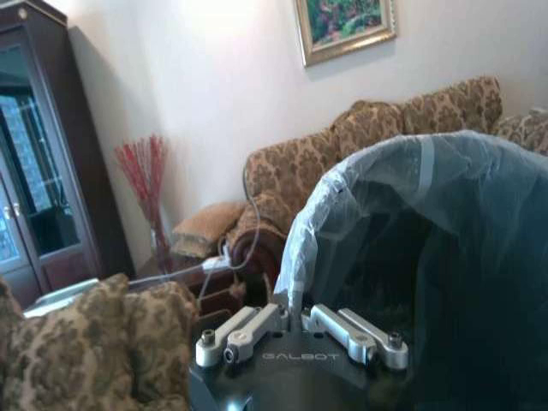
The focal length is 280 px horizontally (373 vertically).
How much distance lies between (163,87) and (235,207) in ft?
3.330

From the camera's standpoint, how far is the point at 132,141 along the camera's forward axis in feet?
7.878

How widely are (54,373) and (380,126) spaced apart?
2.219 meters

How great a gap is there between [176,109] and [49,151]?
93.7 cm

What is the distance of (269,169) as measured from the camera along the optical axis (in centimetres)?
217.5

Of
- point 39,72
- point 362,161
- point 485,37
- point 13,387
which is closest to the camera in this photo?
point 362,161

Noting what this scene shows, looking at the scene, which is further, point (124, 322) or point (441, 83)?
point (441, 83)

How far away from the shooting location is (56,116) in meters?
1.931

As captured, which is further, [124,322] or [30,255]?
[30,255]

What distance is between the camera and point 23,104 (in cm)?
194.3

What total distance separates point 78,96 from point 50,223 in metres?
0.771

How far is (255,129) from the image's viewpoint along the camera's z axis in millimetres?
2438

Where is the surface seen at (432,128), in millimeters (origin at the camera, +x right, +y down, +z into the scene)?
(1205, -465, 2157)

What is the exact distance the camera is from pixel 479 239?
0.246m

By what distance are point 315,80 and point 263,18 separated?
22.91 inches

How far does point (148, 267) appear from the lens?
2.238 meters

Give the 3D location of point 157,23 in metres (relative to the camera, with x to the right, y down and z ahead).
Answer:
(-0.995, -1.144, 2.291)

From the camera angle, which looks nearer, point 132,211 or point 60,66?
point 60,66

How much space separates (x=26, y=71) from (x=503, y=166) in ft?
8.596

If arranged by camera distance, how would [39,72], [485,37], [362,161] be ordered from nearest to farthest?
[362,161] < [39,72] < [485,37]

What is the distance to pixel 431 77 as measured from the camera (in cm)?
245.8

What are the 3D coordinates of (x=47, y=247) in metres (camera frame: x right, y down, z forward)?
(-1.744, 0.229, 2.084)

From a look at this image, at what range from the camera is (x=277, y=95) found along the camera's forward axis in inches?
95.01
